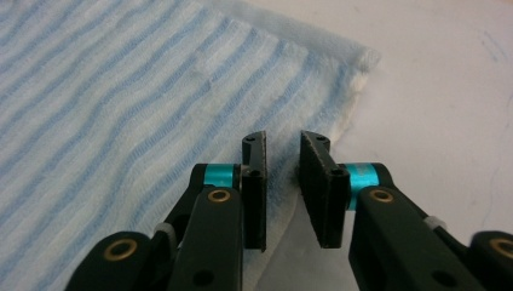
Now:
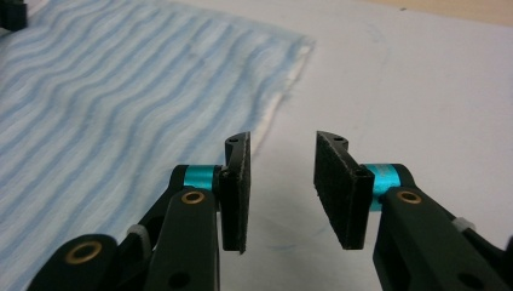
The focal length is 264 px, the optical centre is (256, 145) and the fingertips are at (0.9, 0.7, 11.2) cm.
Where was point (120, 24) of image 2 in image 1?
[107, 12]
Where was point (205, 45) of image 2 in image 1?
[215, 59]
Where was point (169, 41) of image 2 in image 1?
[168, 46]
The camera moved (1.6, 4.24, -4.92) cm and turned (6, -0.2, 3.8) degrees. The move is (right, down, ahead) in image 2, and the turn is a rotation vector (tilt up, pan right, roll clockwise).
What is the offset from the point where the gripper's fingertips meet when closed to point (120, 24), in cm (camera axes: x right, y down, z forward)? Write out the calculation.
In image 1: (107, 12)
Lens distortion: small
Without the rotation = (107, 12) rotated by (-6, 0.2, -3.8) degrees = (107, 55)
Shift in y = 55 - 24 = 31 px
Pixels from centre = 55 - 145 = -90 px
Depth = (focal length * move down - pixels from centre * move ahead) / shift = (264 * 4.24 - (-90) * (-4.92)) / 31 = (1119.36 - 442.8) / 31 = 676.56 / 31 = 21.8 cm
Right of the camera = (x - centre x) * depth / focal length = (120 - 256) * 21.8 / 264 = -11.2 cm
Down from the camera = (y - centre y) * depth / focal length = (24 - 145) * 21.8 / 264 = -10.0 cm
From the fingertips = (right, down, depth) - fingertips = (-11.2, -10.0, 21.8) - (0.9, 0.7, 11.2) = (-12.1, -10.7, 10.6) cm
Between the fingers? no
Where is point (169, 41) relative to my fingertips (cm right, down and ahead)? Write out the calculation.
In image 1: (168, 46)
Lens distortion: small
Without the rotation = (168, 46) rotated by (-6, 0.2, -3.8) degrees = (167, 82)
Shift in y = 82 - 41 = 41 px
Pixels from centre = 82 - 145 = -63 px
Depth = (focal length * move down - pixels from centre * move ahead) / shift = (264 * 4.24 - (-63) * (-4.92)) / 41 = (1119.36 - 309.96) / 41 = 809.4 / 41 = 19.7 cm
Right of the camera = (x - centre x) * depth / focal length = (169 - 256) * 19.7 / 264 = -6.5 cm
Down from the camera = (y - centre y) * depth / focal length = (41 - 145) * 19.7 / 264 = -7.8 cm
From the fingertips = (right, down, depth) - fingertips = (-6.5, -7.8, 19.7) - (0.9, 0.7, 11.2) = (-7.4, -8.5, 8.5) cm
Between the fingers? no
